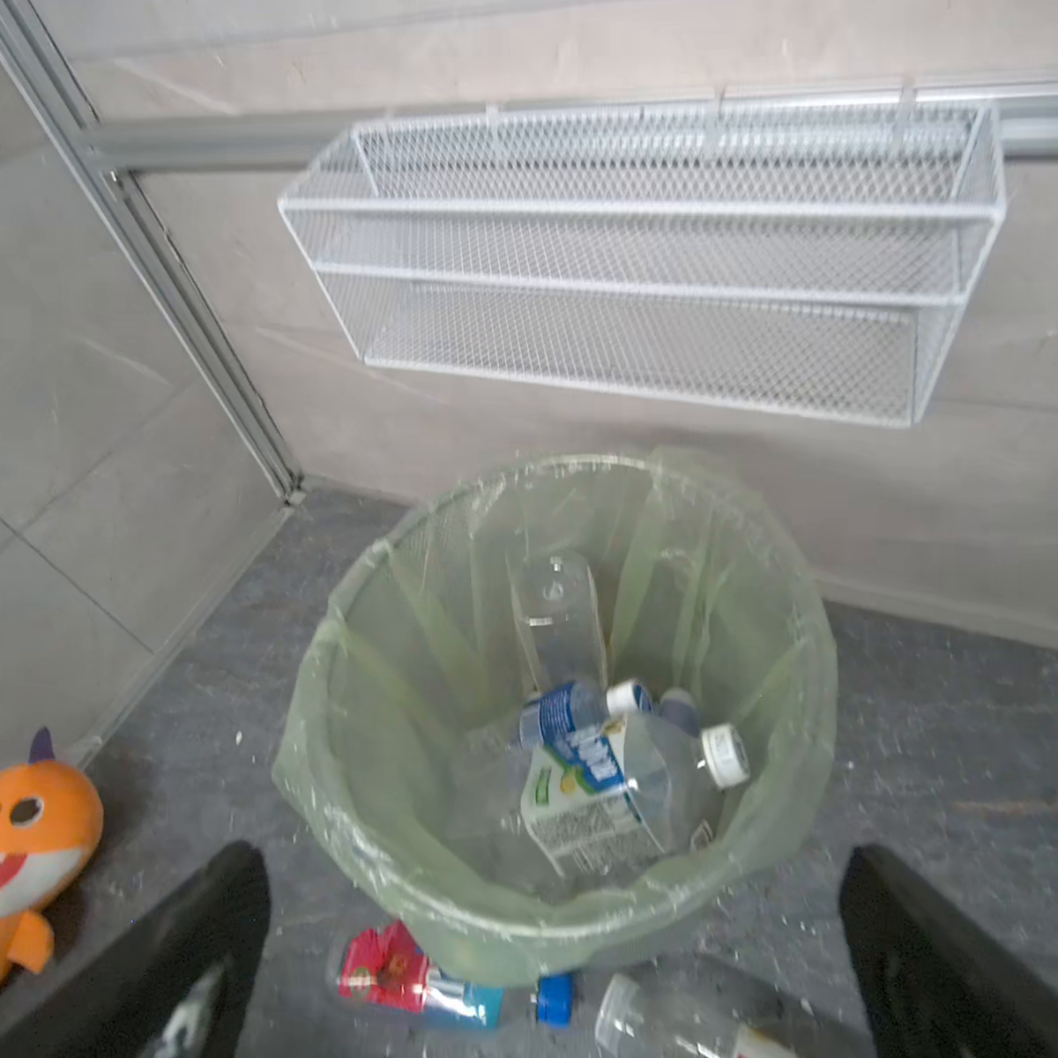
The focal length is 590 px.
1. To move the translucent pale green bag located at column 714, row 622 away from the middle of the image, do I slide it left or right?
right
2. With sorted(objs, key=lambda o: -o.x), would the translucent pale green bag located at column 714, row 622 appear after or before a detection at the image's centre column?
before
